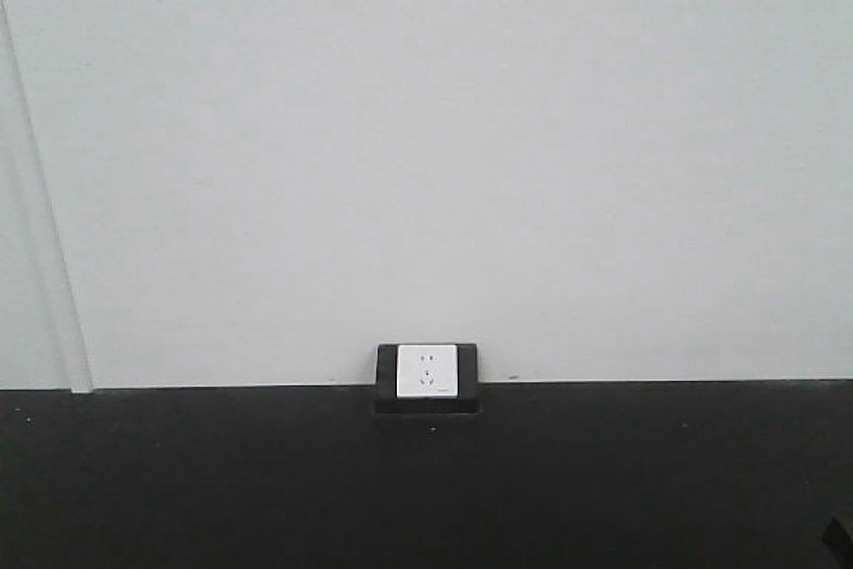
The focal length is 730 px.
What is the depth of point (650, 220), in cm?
101.3
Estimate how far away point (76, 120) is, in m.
0.93
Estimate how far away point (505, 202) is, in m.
1.00
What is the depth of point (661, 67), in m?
0.94
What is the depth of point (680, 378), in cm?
111.4
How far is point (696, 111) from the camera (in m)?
0.96
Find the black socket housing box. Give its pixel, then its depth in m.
(431, 378), 1.035 m
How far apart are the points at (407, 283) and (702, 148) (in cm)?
44.5
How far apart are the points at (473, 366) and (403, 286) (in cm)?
15.3
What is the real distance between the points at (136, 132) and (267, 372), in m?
0.37
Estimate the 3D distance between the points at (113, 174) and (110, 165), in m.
0.01
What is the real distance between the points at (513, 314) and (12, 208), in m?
0.69
